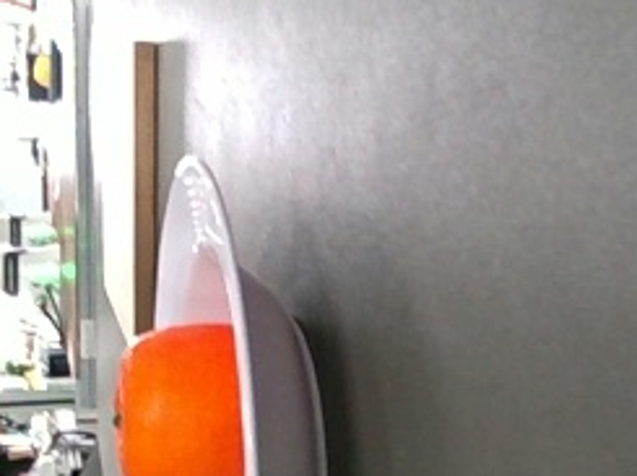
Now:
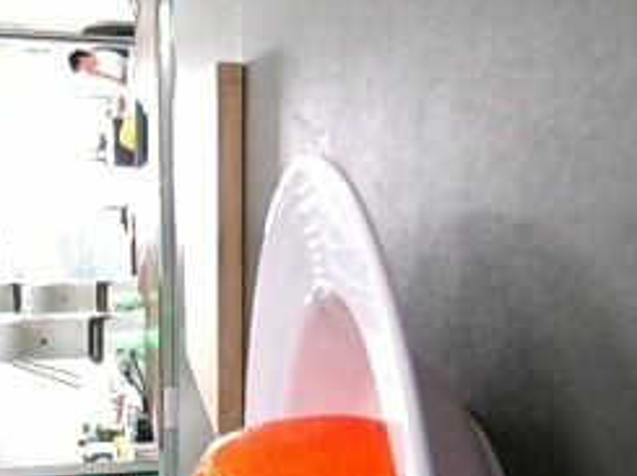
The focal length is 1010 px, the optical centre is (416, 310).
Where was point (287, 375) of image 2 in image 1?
[183, 307]
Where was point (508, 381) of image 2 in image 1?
[314, 295]
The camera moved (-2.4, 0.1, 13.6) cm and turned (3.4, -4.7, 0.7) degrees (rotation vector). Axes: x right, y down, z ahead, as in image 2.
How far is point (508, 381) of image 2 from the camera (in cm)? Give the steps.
Match in image 1: (314, 295)
Lens distortion: small
Corrected for the turn = (314, 295) rotated by (-3.4, 4.7, -0.7) degrees = (397, 356)
Parallax in x = 397 - 508 = -111 px
Pixels from centre = 397 - 416 = -19 px
Depth = (focal length × move right - pixels from centre × move ahead) / parallax = (1010 × (-2.4) - (-19) × 13.6) / (-111) = (-2424 - (-258.4)) / (-111) = -2165.6 / (-111) = 19.5 cm
